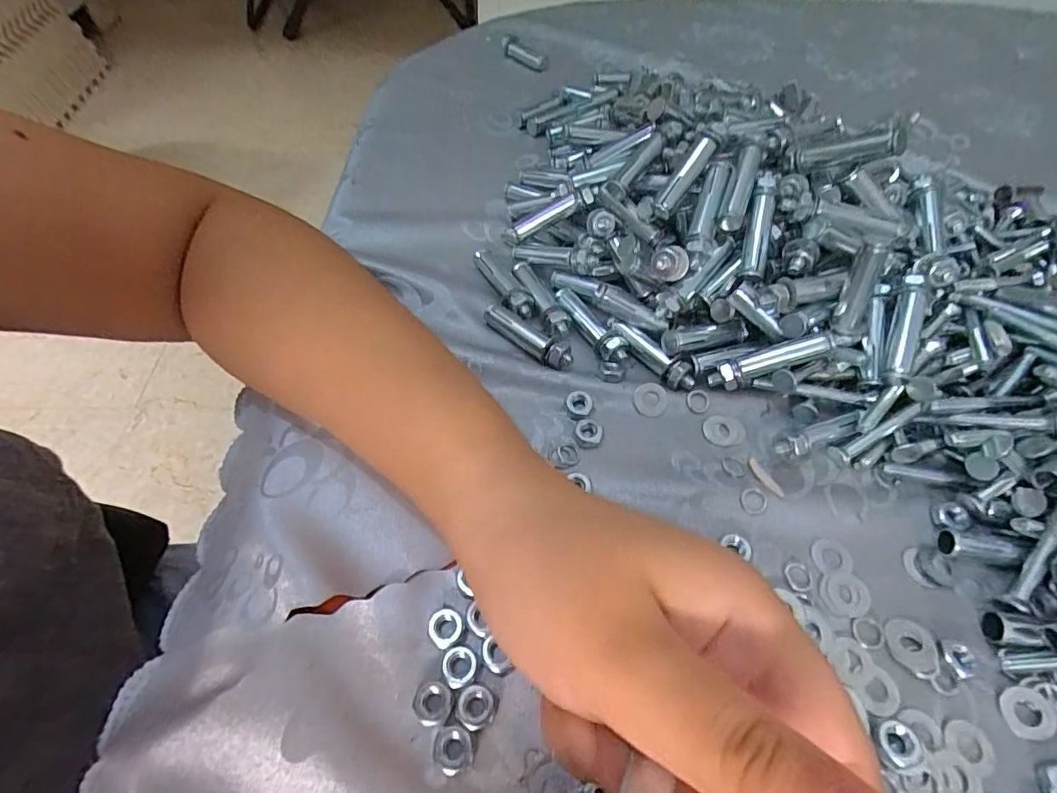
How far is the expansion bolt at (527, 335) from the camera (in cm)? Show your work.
Edges: (484, 311), (569, 364)
Actual size ≈ 5.3 cm
Apparent size = sqrt((569 - 484)^2 + (364 - 311)^2) = 100 px
Focal length ≈ 510 px
Distance from the camera = focal length * actual size / apparent size = 510 * 5.3 / 100 = 27.0 cm
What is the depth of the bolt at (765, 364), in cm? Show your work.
Edges: (707, 383), (834, 338)
Actual size ≈ 6.4 cm
Apparent size = sqrt((834 - 707)^2 + (383 - 338)^2) = 135 px
Distance from the camera = focal length * actual size / apparent size = 510 * 6.4 / 135 = 24.2 cm
